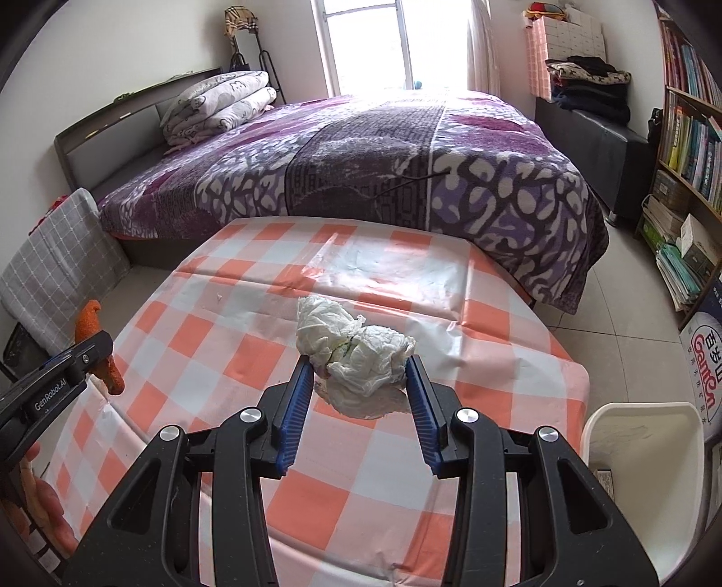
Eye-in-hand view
The white tissue ball @ column 374, row 361 to the purple patterned cover @ column 507, row 192, how far in centimetres? Round it.
37 centimetres
As seen in the photo, which lies farther from the camera: the white tissue ball @ column 374, row 361 or the purple patterned cover?
The purple patterned cover
What does the white tissue ball @ column 374, row 361 measure across in centimetres? Round it.
3 centimetres
